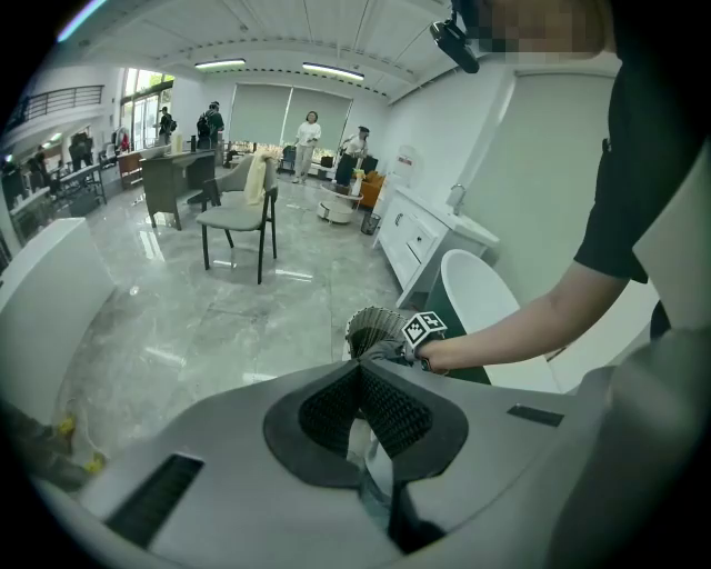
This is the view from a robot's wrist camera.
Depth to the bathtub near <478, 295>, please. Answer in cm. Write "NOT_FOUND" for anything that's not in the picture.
Roughly 95.3 centimetres from the viewpoint.
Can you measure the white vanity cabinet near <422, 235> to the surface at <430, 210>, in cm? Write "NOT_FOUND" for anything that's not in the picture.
It comes to 18.8 centimetres.
